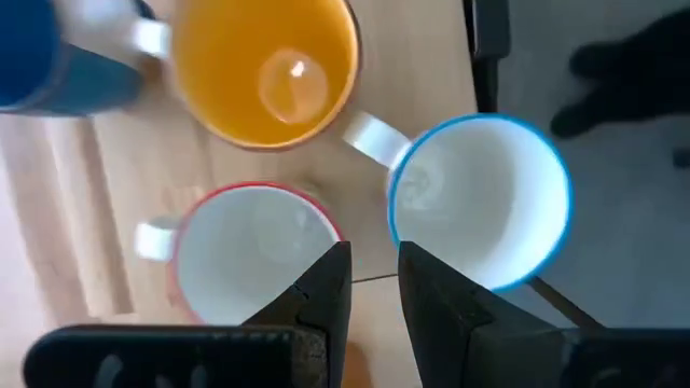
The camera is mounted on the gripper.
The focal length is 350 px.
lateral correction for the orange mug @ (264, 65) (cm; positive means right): -6.9
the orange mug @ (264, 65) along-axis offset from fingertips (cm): 16.4
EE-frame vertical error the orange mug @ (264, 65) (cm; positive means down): -5.9
